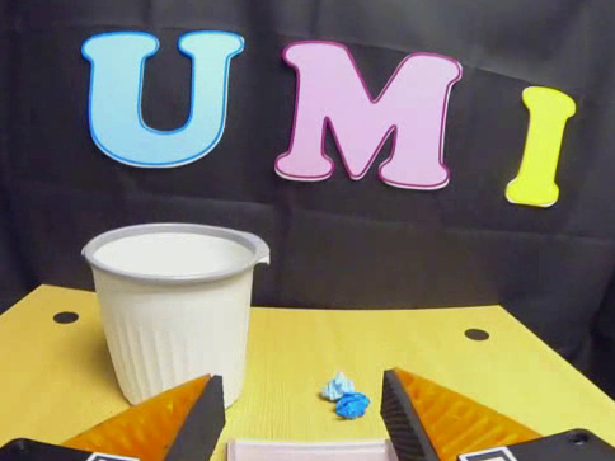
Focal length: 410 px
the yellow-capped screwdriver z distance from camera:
Not in this picture
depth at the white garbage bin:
409 mm
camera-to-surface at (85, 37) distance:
616 mm
